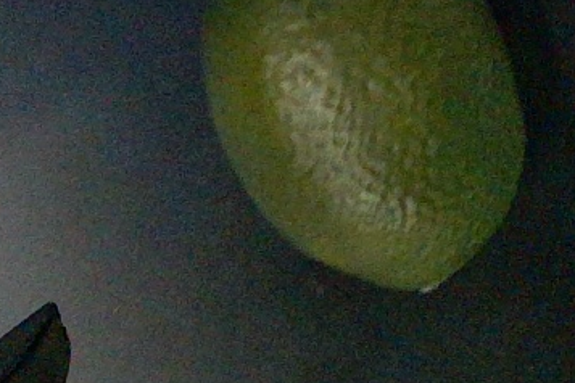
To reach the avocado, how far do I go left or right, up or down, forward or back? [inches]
0.4 inches right / 1.0 inches up / 1.2 inches forward
